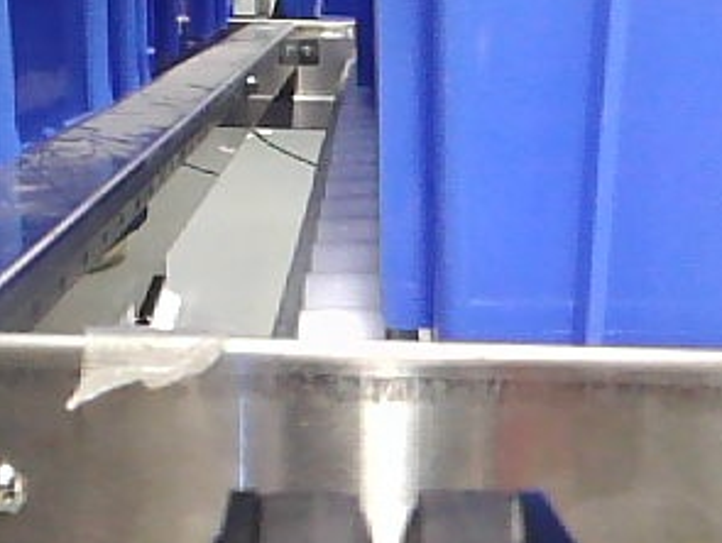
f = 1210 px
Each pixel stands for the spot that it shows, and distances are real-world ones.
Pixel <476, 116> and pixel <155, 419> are 7.8 centimetres apart.
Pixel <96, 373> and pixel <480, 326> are 7.3 centimetres apart.
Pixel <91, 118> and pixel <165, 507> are 30.3 centimetres apart.
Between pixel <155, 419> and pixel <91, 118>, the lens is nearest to pixel <155, 419>.
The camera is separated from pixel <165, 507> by 21.5 centimetres.
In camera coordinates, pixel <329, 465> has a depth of 21.8 centimetres.
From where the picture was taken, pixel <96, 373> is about 21.3 centimetres away.
